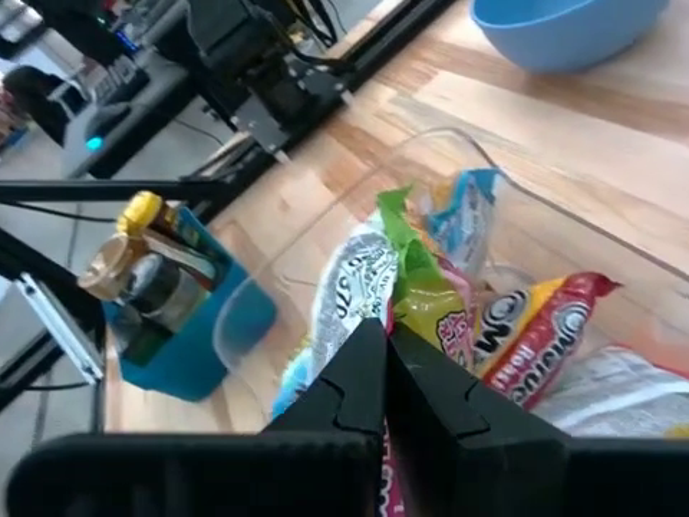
the point at (513,259) distance from lens (m) = 0.30
the point at (373,158) z distance from camera (m) = 0.47
which farther the point at (533,348) or the point at (541,106) = point at (541,106)
the point at (29,94) depth value (m) = 3.76
the point at (102,98) depth estimate (m) = 1.09
measured distance the point at (102,98) to the point at (533,348) (m) = 1.19
depth reading for the point at (243,376) (m) = 0.38
